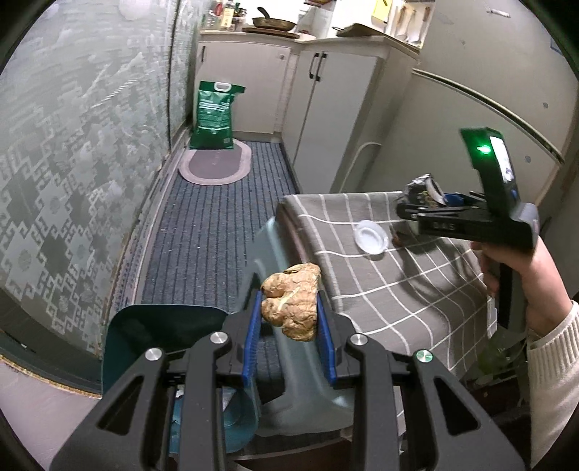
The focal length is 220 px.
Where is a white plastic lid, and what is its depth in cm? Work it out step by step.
Pixel: (371, 236)
Edge pixels: (356, 223), (385, 252)
Size in pixels = sqrt((385 - 356)^2 + (252 - 223)^2) = 41 px
True size ≈ 4.5 cm
Distance = focal length * true size / size in pixels = 220 * 4.5 / 41 = 24.1 cm
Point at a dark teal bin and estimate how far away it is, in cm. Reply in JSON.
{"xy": [163, 326], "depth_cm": 32.9}
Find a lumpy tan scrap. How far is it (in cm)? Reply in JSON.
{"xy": [292, 305], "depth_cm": 11.1}
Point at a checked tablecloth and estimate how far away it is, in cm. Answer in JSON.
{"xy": [391, 286], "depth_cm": 19.7}
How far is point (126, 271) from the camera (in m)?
0.484
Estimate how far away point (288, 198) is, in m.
0.219
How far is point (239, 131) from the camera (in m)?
1.300
